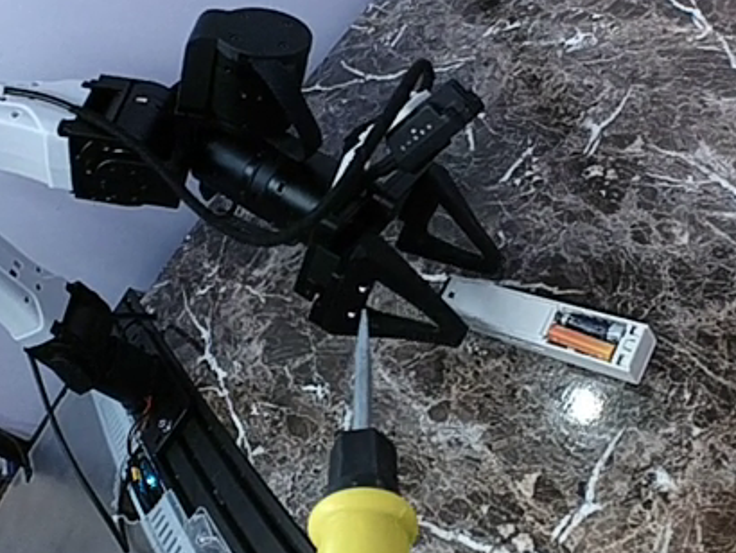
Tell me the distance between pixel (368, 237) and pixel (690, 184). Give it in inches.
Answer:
approx. 8.5 in
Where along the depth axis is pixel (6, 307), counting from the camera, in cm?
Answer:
approx. 48.2 cm
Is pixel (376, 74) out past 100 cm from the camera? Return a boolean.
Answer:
false
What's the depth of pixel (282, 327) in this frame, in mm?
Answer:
approx. 546 mm
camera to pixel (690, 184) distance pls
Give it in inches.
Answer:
approx. 14.1 in
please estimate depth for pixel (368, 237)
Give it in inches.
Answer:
approx. 12.6 in
